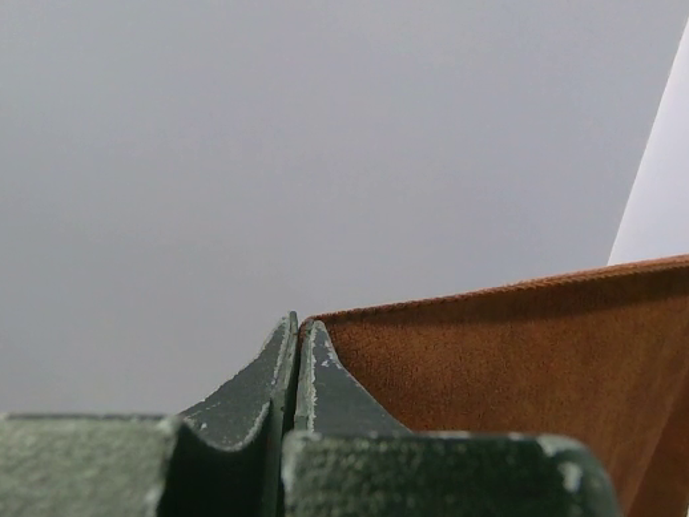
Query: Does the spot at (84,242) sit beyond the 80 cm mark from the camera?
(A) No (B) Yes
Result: (A) No
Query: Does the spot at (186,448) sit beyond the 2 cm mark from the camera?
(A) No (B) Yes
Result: (B) Yes
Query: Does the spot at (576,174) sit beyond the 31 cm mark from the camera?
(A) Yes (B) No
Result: (A) Yes
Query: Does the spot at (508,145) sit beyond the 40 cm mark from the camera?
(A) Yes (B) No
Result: (A) Yes
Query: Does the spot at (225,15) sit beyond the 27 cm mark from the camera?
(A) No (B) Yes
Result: (B) Yes
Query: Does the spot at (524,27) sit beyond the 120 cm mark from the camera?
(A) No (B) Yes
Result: (A) No
